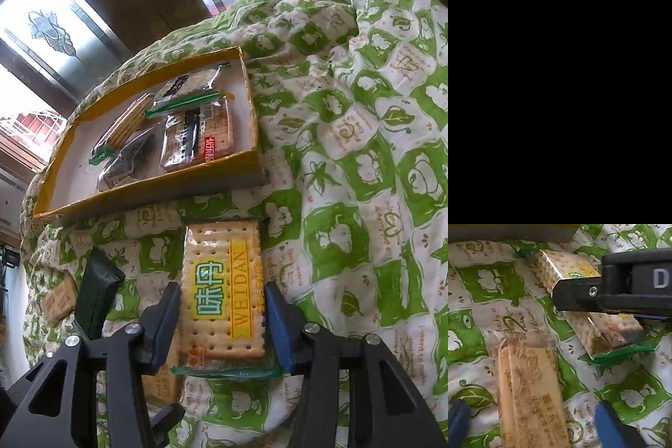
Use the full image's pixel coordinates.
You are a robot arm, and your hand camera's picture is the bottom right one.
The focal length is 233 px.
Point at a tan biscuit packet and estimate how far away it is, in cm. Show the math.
Pixel: (531, 410)
Edges: (498, 405), (562, 397)
Apparent size = √((562 − 498)² + (405 − 397)²) = 64 px
Physical size ≈ 3.7 cm
Distance = focal length × physical size ÷ apparent size = 233 × 3.7 ÷ 64 = 13.5 cm
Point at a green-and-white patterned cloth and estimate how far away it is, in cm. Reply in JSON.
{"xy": [467, 292], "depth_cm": 14.9}
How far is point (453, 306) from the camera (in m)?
0.141
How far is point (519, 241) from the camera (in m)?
0.179
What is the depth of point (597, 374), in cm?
14.9
